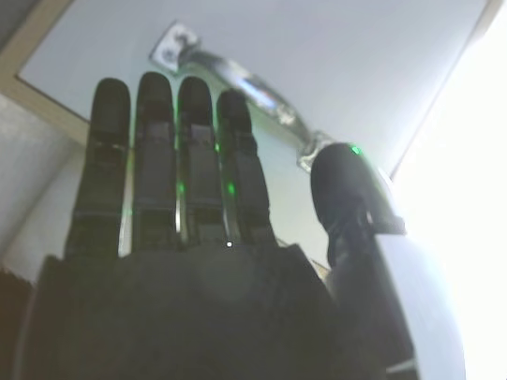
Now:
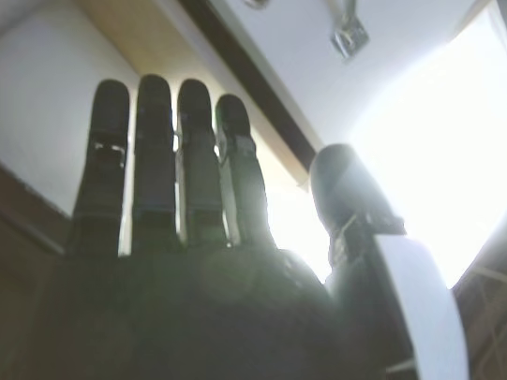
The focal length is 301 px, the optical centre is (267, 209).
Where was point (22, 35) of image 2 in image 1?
[57, 185]
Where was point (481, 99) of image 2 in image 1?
out of view
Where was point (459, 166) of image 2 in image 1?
out of view
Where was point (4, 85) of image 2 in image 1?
[54, 232]
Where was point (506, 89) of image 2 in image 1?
out of view
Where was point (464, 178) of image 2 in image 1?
out of view
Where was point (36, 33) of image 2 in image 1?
[67, 179]
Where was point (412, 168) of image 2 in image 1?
[466, 178]
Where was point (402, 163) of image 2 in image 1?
[453, 177]
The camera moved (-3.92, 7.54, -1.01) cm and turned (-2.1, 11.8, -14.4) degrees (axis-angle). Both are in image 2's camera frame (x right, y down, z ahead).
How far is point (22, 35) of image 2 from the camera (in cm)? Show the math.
Match in image 1: (57, 185)
Lens distortion: too large to triangulate
Depth by eye: about 30.0 cm
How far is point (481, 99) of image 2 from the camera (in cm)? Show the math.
Match in image 1: out of view, so can't triangulate
Depth by eye: about 55.8 cm
